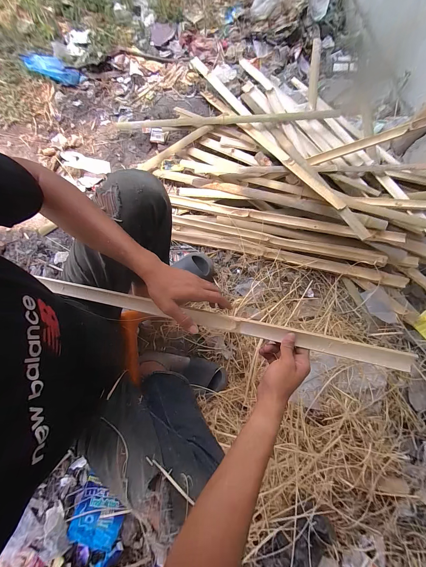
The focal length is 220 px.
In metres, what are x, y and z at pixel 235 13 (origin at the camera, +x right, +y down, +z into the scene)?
(0.109, -1.318, 1.076)

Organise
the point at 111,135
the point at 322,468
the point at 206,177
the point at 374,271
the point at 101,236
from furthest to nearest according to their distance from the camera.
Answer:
the point at 111,135, the point at 206,177, the point at 374,271, the point at 322,468, the point at 101,236

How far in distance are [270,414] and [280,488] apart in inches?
17.25

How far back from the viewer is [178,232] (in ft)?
2.86

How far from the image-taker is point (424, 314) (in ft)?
2.55

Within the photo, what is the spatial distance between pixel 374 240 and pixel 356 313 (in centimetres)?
26.0

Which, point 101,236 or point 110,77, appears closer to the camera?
point 101,236

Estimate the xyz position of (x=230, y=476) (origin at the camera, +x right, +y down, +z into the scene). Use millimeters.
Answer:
(26, 276, 316)

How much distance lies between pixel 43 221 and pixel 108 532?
106.8 cm

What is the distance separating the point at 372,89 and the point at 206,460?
1567 mm

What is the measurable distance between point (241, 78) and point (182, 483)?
149.0 centimetres

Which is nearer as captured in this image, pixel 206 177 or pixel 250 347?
pixel 250 347

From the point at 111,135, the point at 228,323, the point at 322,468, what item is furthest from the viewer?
the point at 111,135

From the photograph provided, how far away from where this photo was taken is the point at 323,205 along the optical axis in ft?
2.54

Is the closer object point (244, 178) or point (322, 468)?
point (322, 468)

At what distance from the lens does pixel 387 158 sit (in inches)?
35.21

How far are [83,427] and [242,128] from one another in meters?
1.12

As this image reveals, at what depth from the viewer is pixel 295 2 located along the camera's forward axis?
1041mm

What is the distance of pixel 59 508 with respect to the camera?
0.67 m

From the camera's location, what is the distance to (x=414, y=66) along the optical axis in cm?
91.5

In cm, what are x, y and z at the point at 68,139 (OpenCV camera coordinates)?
(-61.8, -61.8, 94.9)

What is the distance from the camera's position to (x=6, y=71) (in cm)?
99.2

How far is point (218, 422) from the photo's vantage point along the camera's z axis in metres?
0.67
